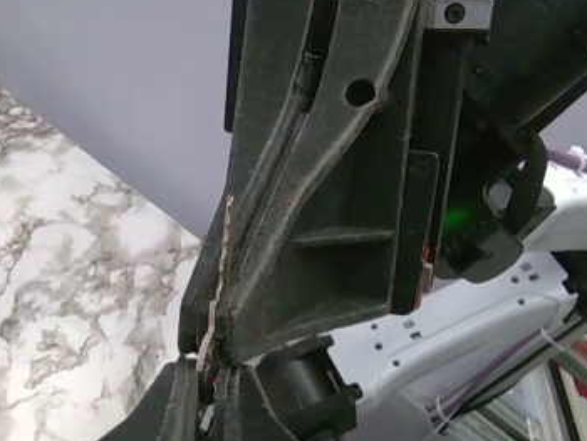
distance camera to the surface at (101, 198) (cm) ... 72.7
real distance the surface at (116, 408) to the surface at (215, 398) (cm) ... 44.2
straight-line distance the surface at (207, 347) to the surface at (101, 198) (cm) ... 62.6
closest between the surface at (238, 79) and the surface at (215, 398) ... surface at (215, 398)
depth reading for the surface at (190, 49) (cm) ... 73.7
